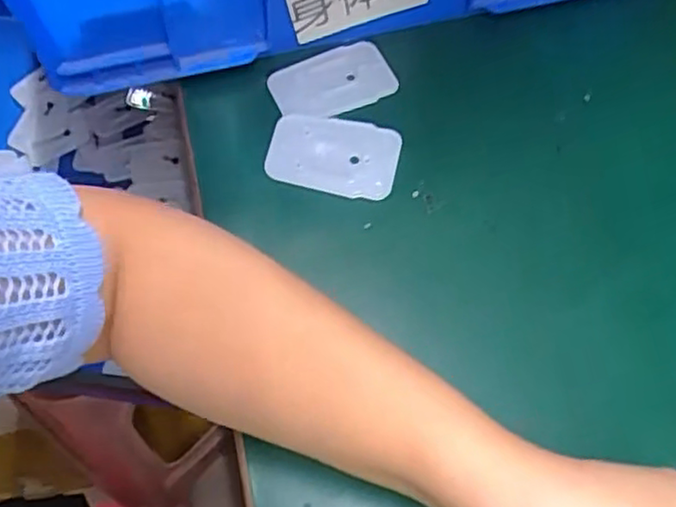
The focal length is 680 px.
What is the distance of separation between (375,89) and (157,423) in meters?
0.705

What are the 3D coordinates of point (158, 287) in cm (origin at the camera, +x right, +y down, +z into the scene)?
(-7.3, 1.4, 27.6)

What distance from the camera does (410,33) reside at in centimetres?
42.2

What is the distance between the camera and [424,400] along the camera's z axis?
0.245 metres

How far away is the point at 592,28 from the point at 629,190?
0.382 feet

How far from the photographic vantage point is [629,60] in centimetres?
40.8

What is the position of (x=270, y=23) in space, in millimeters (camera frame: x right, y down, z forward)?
(-38, -130, 391)

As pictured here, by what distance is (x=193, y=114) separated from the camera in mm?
390

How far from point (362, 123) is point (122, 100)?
432 millimetres

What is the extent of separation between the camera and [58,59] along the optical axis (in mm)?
369

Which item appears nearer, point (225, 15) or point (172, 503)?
point (225, 15)

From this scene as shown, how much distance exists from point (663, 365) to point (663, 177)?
10.5cm

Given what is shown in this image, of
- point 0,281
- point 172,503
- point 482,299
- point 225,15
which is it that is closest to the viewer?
point 0,281

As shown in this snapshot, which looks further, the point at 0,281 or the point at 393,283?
the point at 393,283

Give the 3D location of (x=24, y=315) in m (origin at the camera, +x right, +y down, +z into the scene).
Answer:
(-0.108, 0.021, 0.232)

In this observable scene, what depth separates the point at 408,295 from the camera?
35.1 centimetres

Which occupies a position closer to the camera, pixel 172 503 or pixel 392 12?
pixel 392 12

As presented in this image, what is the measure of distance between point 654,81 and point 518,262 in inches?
5.86

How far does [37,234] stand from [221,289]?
0.071 metres

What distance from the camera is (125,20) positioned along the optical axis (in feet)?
1.204

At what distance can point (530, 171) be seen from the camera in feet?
1.213

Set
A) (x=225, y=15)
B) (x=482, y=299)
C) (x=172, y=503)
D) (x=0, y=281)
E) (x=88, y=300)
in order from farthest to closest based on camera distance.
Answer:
(x=172, y=503) → (x=225, y=15) → (x=482, y=299) → (x=88, y=300) → (x=0, y=281)

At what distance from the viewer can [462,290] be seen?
0.346 metres
